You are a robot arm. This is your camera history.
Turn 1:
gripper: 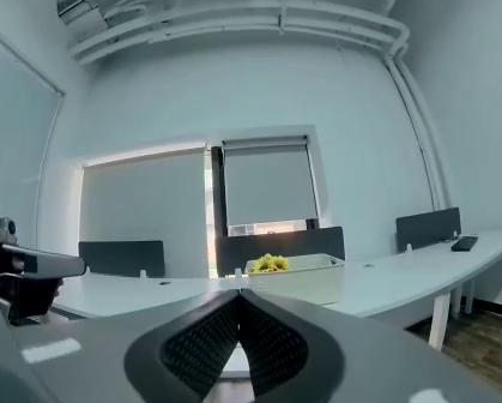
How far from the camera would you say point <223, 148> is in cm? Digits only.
141.2
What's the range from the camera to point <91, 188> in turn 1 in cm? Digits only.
131.4
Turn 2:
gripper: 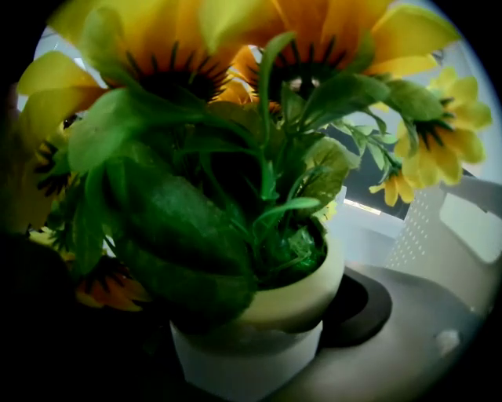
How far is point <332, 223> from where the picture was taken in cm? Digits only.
22.2
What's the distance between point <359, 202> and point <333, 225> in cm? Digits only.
19.6
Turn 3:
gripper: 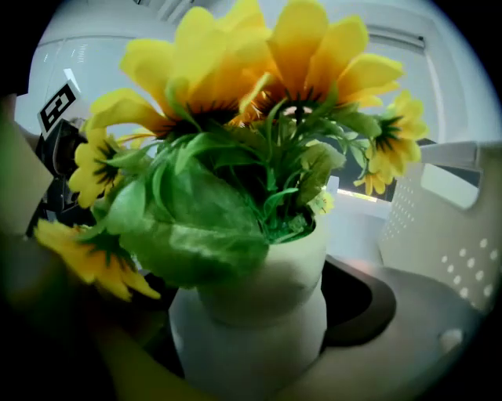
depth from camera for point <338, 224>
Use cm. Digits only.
19.0
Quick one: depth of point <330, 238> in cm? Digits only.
16.0
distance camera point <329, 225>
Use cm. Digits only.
19.0
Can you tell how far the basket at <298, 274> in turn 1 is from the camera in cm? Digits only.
57.1
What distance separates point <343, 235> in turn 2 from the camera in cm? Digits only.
18.6
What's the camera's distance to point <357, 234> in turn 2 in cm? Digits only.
18.5
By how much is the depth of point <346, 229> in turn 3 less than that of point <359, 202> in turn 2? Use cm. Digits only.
11.9
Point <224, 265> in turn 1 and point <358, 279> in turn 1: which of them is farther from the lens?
point <224, 265> in turn 1
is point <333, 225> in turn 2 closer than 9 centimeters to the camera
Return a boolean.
false
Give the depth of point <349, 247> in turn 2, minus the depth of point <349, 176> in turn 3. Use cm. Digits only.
-16.5
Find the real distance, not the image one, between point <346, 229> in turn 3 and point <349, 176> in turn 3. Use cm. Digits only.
24.8
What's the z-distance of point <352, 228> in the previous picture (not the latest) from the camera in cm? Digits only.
20.4
